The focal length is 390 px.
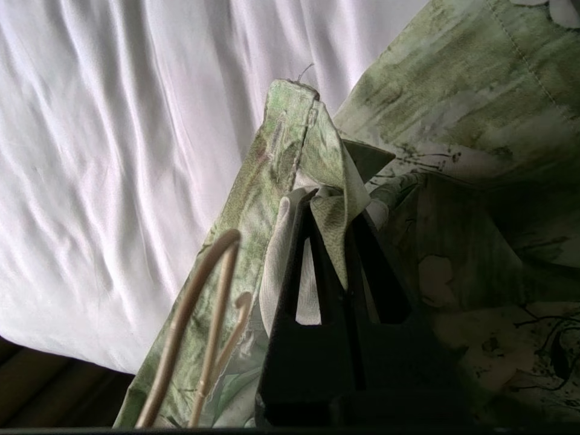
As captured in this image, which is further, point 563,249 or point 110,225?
point 110,225

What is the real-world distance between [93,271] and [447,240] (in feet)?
1.091

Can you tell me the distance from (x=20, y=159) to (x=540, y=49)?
0.388 m

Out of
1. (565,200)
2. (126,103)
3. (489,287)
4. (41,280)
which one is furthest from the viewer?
(41,280)

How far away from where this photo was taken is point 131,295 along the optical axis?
1.241ft

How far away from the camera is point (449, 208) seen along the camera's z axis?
0.633 feet

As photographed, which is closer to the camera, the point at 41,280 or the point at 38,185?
the point at 38,185

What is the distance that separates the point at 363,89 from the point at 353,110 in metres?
0.011

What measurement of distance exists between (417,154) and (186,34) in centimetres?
15.4

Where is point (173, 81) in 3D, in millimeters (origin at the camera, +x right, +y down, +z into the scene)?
(-75, -88, 252)

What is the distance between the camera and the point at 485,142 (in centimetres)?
17.6

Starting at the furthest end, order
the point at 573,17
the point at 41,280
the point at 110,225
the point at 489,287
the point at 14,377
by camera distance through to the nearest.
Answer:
the point at 14,377 → the point at 41,280 → the point at 110,225 → the point at 489,287 → the point at 573,17

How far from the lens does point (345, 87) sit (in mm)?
212

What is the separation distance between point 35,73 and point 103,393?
120.7 cm

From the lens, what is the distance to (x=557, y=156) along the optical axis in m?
0.167

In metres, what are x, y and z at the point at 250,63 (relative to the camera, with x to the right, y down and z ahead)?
(-0.023, -0.090, 0.228)

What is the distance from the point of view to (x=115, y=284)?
0.379 meters

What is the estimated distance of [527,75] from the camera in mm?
160

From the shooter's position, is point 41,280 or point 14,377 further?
point 14,377

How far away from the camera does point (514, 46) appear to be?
158 millimetres

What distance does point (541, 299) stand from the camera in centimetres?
20.1

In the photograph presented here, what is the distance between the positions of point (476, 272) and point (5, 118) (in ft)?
1.229

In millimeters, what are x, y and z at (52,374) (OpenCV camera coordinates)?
(-685, 455, 1132)
